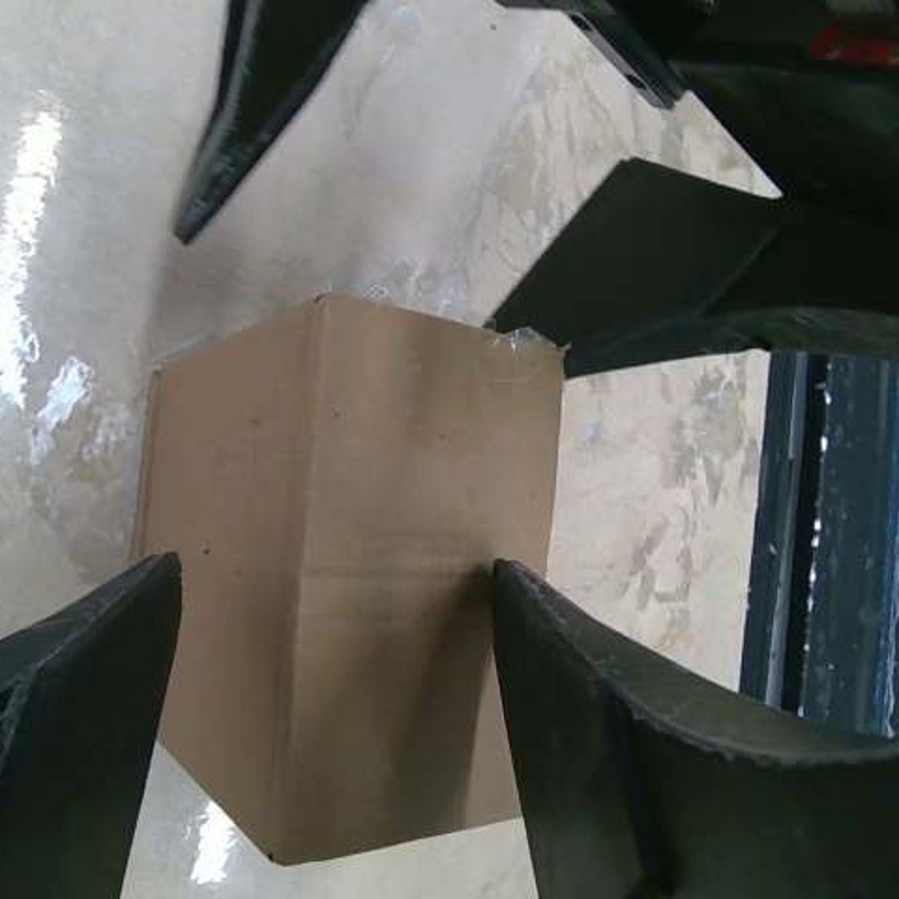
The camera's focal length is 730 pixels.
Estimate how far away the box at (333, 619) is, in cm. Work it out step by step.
True span ≈ 9.8 cm
Endpoints: (308, 859), (367, 304)
Apparent span = √((367 − 308)² + (859 − 304)²) = 558 px
Distance = focal length × true span / apparent span = 730 × 9.8 / 558 = 12.8 cm
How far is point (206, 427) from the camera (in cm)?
17.9
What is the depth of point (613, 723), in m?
0.08
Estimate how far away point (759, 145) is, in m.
0.13
